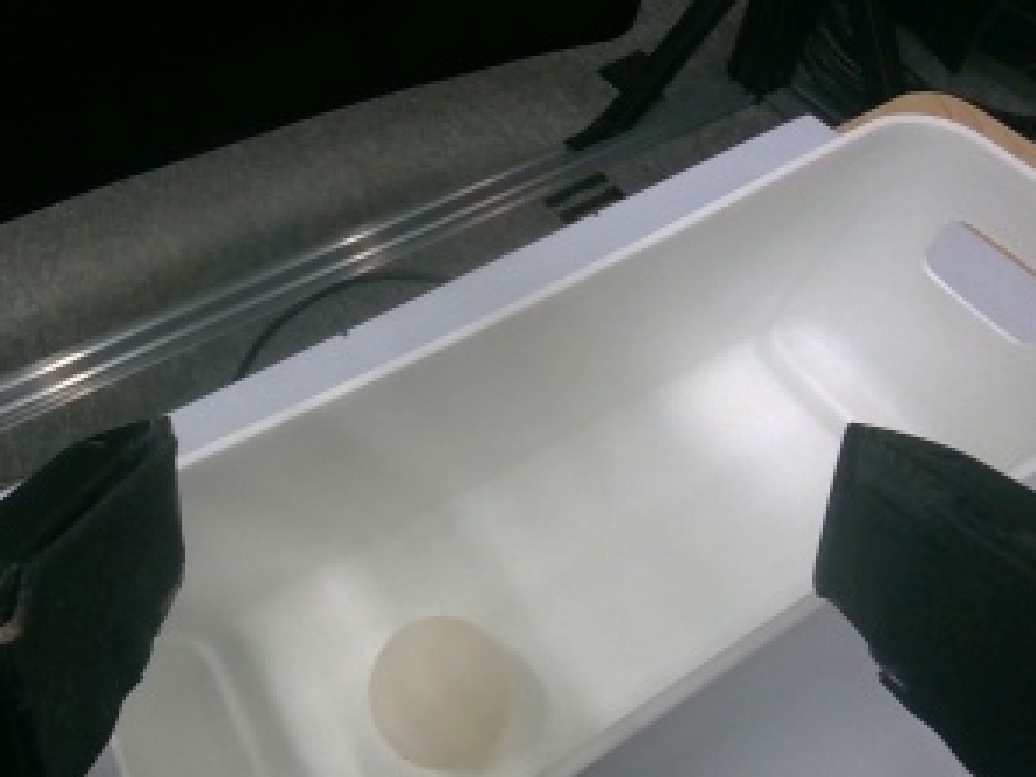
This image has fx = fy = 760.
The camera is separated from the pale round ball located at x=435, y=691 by 23 centimetres.
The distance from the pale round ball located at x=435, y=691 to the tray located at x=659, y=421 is 12 centimetres.
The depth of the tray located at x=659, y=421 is 27 centimetres.
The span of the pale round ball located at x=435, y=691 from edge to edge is 4 centimetres.
